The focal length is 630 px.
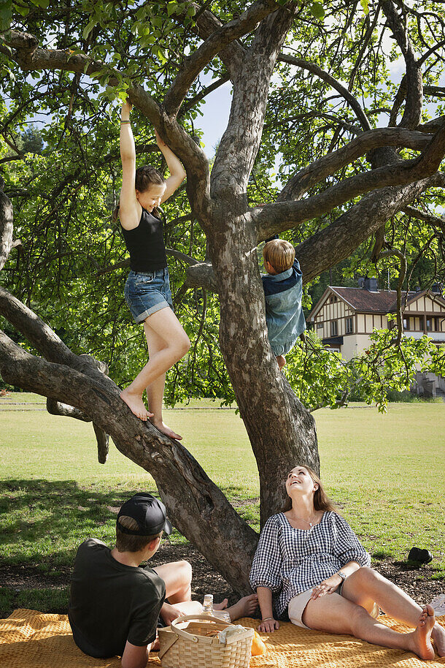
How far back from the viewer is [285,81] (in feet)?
36.1

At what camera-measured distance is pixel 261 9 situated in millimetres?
4392

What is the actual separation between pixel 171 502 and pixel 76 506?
6002 millimetres

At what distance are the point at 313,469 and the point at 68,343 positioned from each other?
7.94 metres

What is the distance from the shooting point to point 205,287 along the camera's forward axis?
645 cm

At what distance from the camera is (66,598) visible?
5.77 metres

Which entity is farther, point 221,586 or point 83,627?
point 221,586

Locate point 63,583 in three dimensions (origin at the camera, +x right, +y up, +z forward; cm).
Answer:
(-164, -255, 640)

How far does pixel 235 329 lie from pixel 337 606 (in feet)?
7.47

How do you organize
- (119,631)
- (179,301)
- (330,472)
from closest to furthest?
1. (119,631)
2. (179,301)
3. (330,472)

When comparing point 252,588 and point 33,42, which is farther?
point 252,588

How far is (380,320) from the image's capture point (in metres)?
48.9

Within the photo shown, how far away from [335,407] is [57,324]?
16.3 ft

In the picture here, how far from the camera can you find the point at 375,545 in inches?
328

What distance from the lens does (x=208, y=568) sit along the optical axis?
732 centimetres

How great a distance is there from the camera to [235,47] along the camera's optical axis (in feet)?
20.1

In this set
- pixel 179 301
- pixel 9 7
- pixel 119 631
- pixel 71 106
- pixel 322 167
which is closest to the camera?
pixel 9 7

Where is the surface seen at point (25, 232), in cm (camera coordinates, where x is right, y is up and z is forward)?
(-325, 167, 1025)

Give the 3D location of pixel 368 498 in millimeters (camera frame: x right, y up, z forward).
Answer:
(2844, -3188, 12273)

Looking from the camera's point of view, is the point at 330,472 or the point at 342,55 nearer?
the point at 342,55

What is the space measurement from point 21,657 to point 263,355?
2852mm

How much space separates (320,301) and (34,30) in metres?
46.8

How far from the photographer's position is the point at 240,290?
5406 mm
